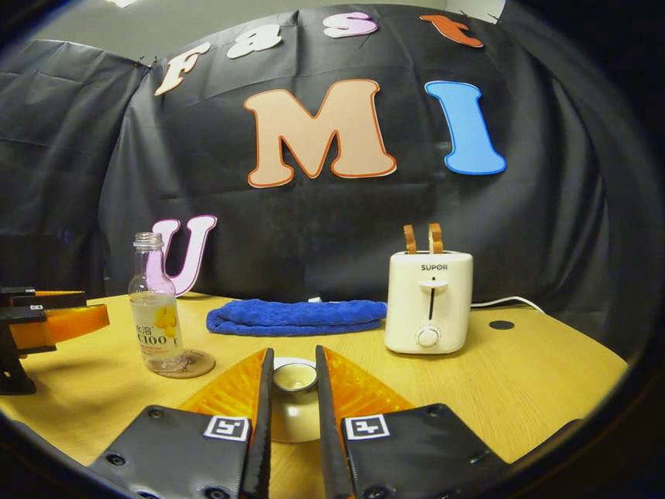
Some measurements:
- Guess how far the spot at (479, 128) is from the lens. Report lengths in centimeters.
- ~50.7 cm
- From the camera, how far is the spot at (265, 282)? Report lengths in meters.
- ~0.733 m
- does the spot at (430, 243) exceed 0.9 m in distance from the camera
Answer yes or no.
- No
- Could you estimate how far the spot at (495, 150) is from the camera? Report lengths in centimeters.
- ~49.9 cm
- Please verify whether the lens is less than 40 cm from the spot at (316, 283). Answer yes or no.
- No
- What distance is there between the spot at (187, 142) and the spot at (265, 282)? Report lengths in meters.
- ~0.658 m
